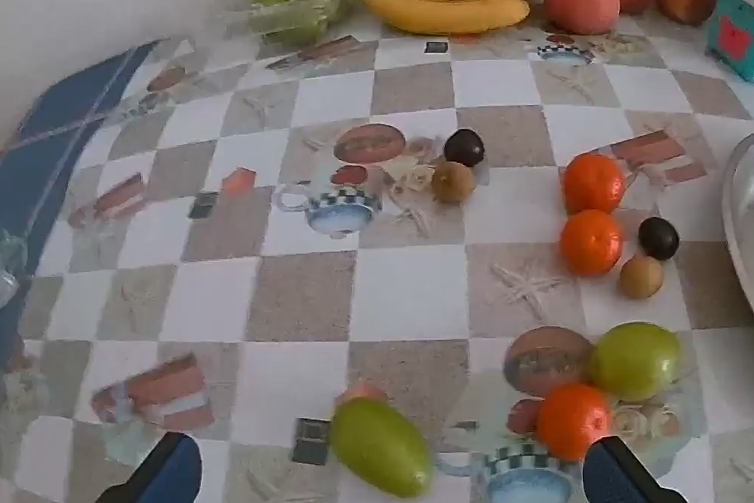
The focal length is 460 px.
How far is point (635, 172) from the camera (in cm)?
28.0
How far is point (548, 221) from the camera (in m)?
0.275
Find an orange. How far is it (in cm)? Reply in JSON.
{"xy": [590, 242], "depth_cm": 23.2}
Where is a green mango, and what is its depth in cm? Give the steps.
Position in the image: (378, 445)
Opposite edges: (336, 411), (429, 484)
Size in pixels = sqrt((429 - 336)^2 + (484 - 411)^2) = 118 px
Actual size ≈ 5.6 cm
Distance from the camera = focal length * actual size / size in pixels = 460 * 5.6 / 118 = 21.8 cm
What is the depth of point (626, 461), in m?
0.086
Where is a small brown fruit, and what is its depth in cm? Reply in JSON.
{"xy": [453, 180], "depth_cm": 27.4}
